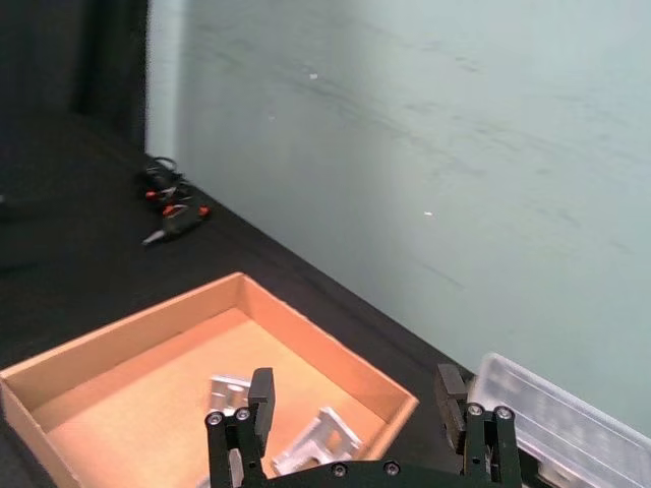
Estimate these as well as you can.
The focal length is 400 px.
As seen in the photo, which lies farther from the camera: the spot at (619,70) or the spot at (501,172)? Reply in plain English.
I'd go with the spot at (501,172).
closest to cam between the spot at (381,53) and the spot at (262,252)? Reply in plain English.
The spot at (262,252) is closest.
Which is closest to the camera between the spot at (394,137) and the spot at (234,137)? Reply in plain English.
The closer one is the spot at (394,137).
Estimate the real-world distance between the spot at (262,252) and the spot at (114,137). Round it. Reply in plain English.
I'd say 0.39 m.
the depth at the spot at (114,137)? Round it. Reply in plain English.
Close to 0.68 m.
